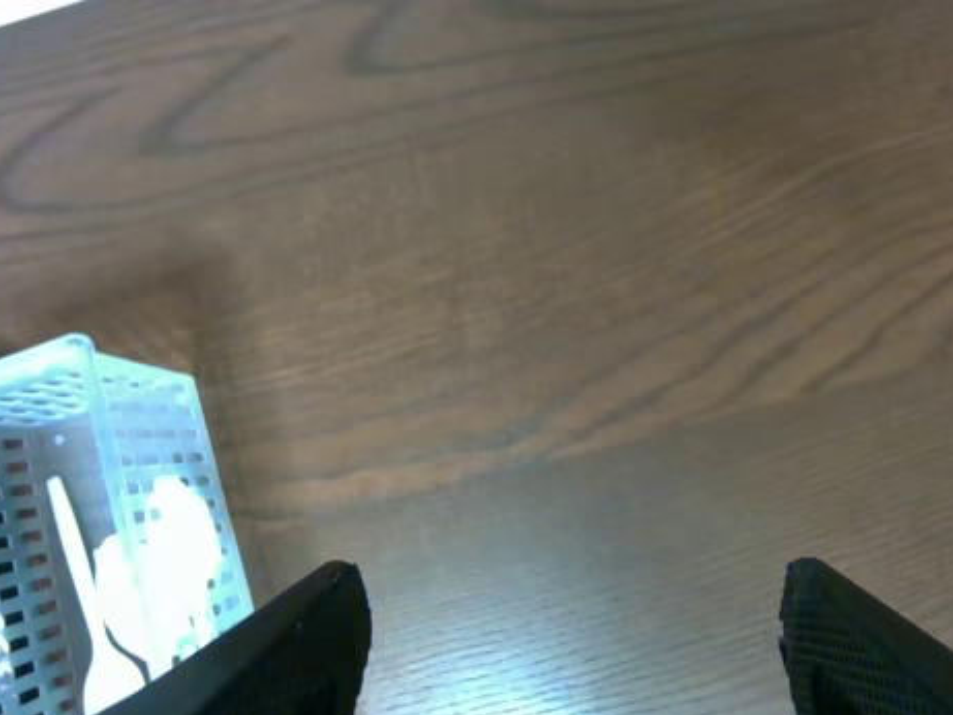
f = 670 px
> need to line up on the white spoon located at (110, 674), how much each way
25.4 cm to the left, then 23.8 cm down
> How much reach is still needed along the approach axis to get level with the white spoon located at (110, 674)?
19.3 cm
